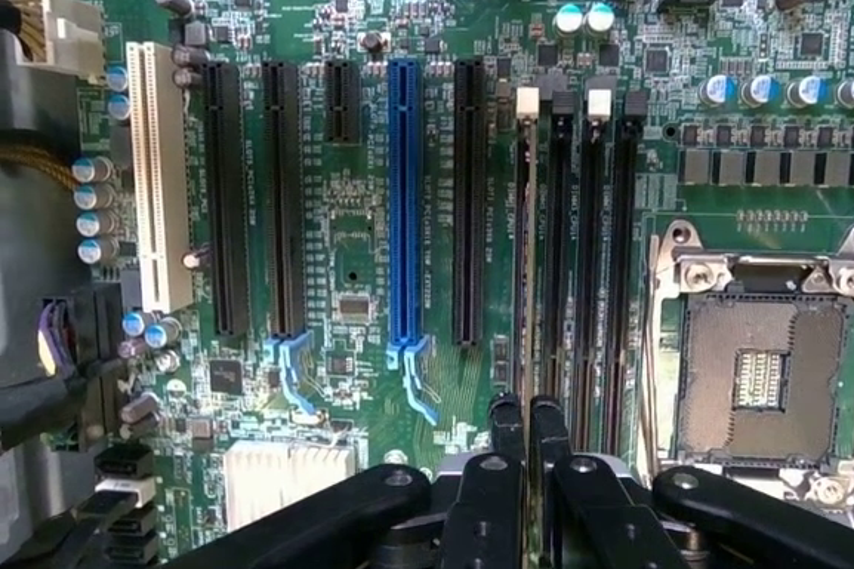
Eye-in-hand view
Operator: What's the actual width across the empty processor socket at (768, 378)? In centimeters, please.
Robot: approx. 4.8 cm
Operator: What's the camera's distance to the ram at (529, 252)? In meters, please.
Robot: approx. 0.188 m
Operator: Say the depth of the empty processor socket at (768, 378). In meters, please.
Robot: approx. 0.188 m
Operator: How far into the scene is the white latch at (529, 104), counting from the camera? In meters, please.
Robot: approx. 0.167 m
